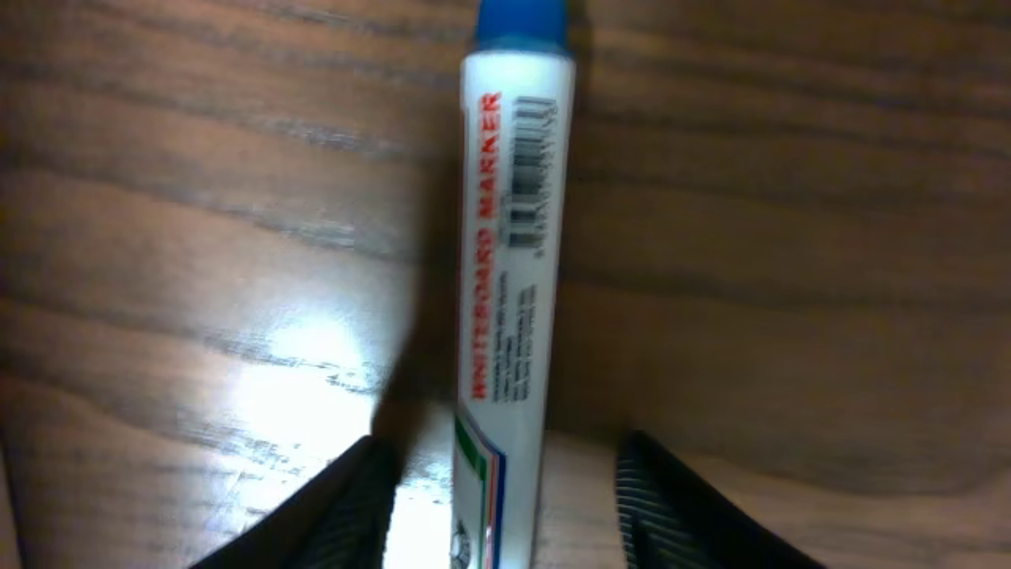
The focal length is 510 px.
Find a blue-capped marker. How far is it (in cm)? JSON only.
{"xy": [517, 64], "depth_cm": 6.8}
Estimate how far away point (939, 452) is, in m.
0.097
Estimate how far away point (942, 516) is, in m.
0.101
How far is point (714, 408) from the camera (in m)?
0.096
